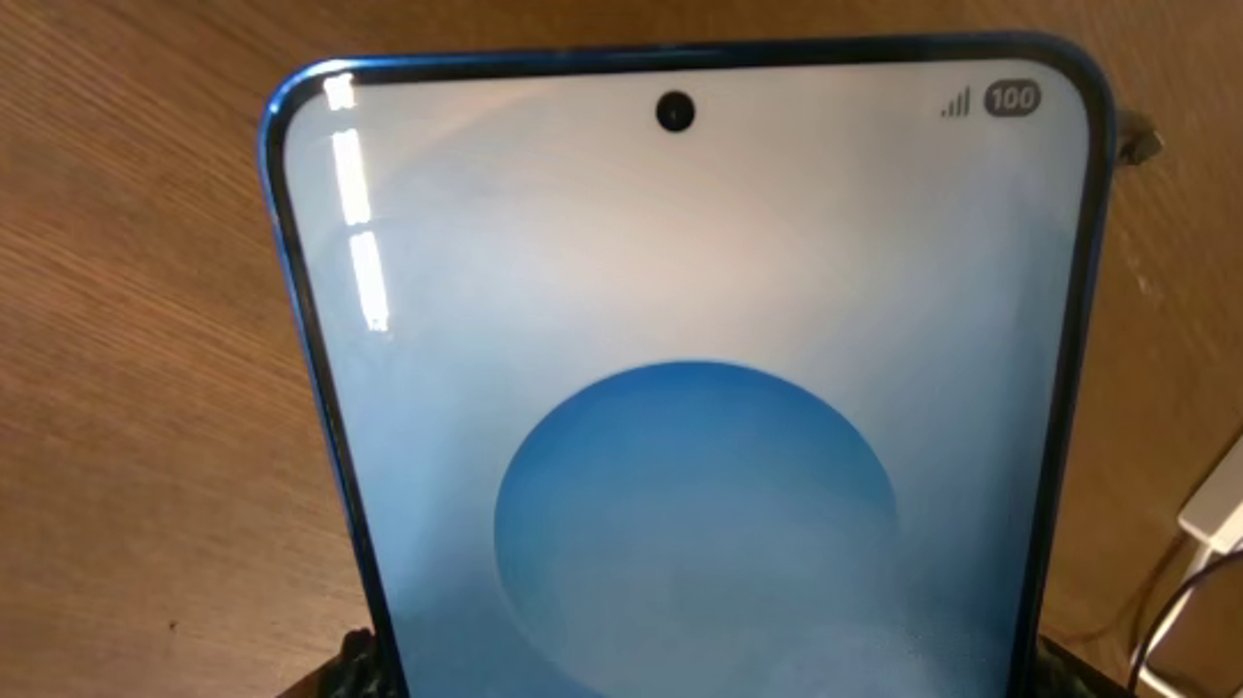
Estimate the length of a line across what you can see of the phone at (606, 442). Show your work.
Actual size: about 7.4 cm
Endpoints: (331, 452), (1066, 426)
Apparent size = sqrt((1066 - 331)^2 + (452 - 426)^2) = 735 px
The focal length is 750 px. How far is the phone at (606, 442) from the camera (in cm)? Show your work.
Distance = focal length * actual size / apparent size = 750 * 7.4 / 735 = 7.6 cm
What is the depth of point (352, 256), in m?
0.068
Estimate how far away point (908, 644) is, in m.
0.083
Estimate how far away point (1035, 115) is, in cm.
6.2
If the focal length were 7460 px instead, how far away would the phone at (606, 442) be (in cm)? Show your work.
Distance = focal length * actual size / apparent size = 7460 * 7.4 / 735 = 75.1 cm
